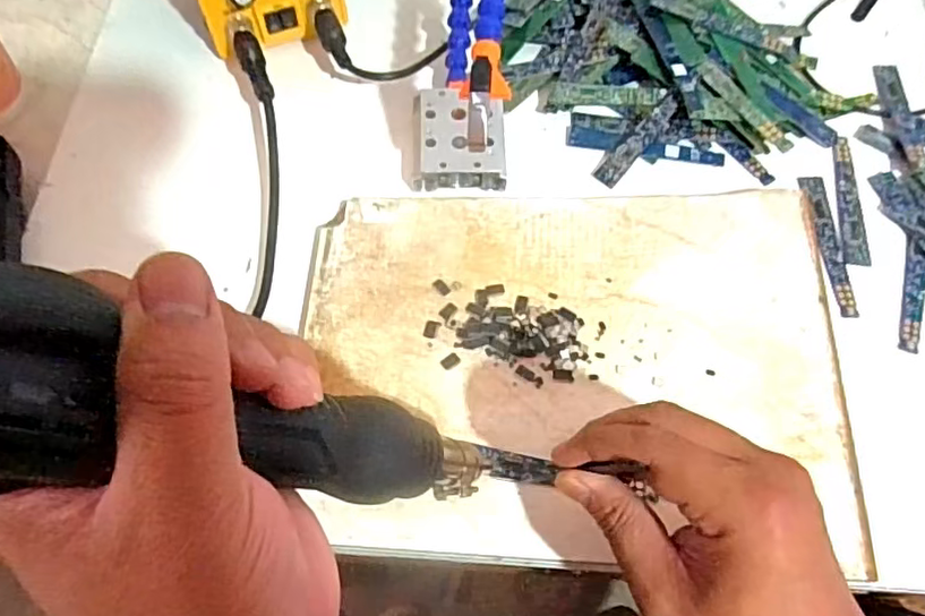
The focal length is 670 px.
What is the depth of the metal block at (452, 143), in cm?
43.0
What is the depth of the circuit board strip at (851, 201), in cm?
42.7
